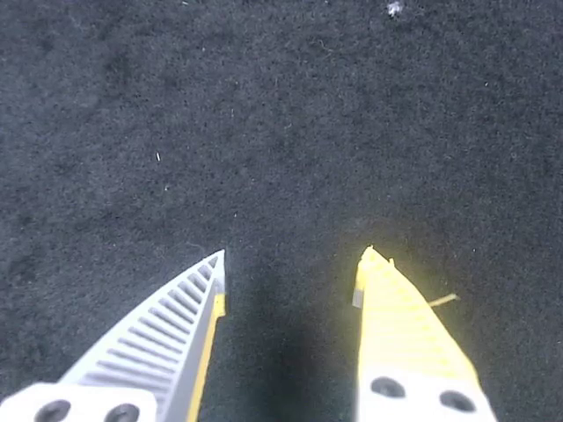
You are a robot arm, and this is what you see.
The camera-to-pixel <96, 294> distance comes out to 14.9 cm.
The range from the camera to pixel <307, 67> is 17.1 cm.
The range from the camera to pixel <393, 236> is 17.2 cm.
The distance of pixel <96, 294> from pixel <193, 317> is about 7.0 cm.
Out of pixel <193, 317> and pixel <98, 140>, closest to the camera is pixel <193, 317>.
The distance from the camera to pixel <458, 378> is 8.2 cm.
